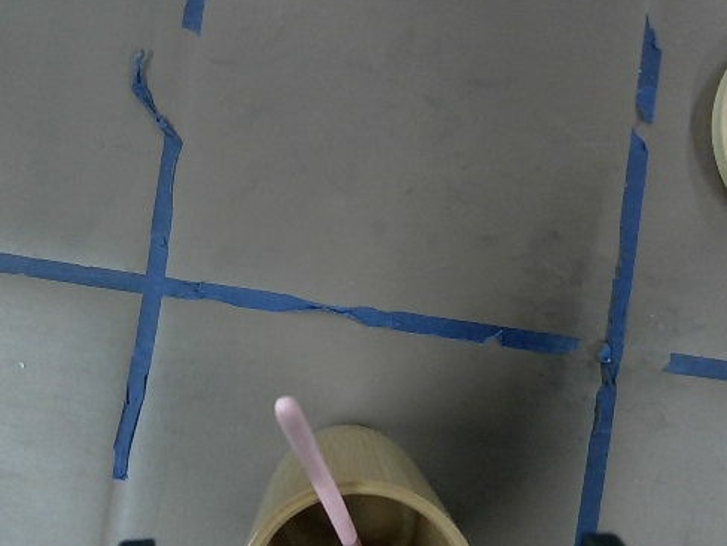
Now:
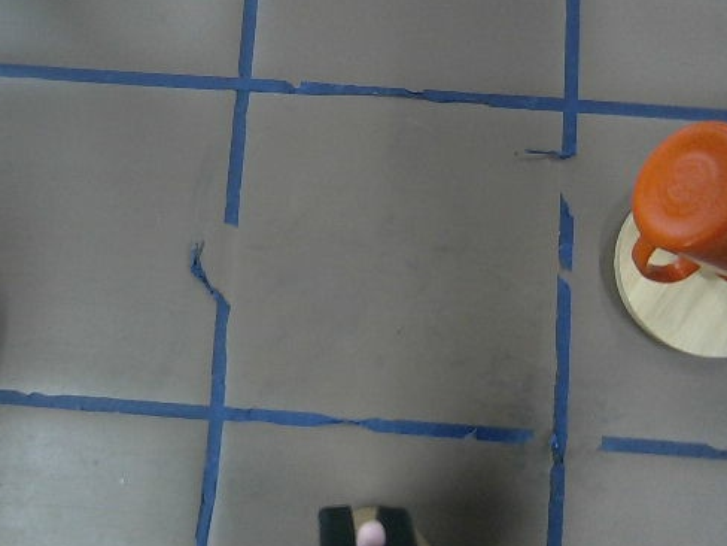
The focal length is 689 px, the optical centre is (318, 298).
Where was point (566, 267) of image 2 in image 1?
[645, 119]
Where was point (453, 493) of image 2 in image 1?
[463, 413]
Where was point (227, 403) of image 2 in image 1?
[169, 273]
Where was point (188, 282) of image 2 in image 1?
[127, 105]
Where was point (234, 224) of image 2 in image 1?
[195, 30]
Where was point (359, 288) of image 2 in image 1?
[358, 130]
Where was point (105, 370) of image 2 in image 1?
[7, 217]
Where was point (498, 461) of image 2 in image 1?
[527, 376]
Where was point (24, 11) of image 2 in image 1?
out of view
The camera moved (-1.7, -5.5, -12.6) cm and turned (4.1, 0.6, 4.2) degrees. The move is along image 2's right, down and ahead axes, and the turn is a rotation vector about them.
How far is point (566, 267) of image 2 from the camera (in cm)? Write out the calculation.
In image 1: (645, 119)
Lens distortion: small
Without the rotation = (645, 119) rotated by (-4.1, -0.6, -4.2) degrees = (619, 149)
Disparity in y = 149 − 267 = -118 px
Pixels from centre = 149 − 298 = -149 px
Depth = (focal length × move down − pixels from centre × move ahead) / disparity = (689 × (-5.5) − (-149) × (-12.6)) / (-118) = (-3789.5 − 1877.4) / (-118) = -5666.9 / (-118) = 48.0 cm
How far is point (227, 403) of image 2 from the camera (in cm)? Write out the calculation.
In image 1: (169, 273)
Lens distortion: small
Without the rotation = (169, 273) rotated by (-4.1, -0.6, -4.2) degrees = (162, 334)
Disparity in y = 334 − 403 = -69 px
Pixels from centre = 334 − 298 = 36 px
Depth = (focal length × move down − pixels from centre × move ahead) / disparity = (689 × (-5.5) − 36 × (-12.6)) / (-69) = (-3789.5 − (-453.6)) / (-69) = -3335.9 / (-69) = 48.3 cm
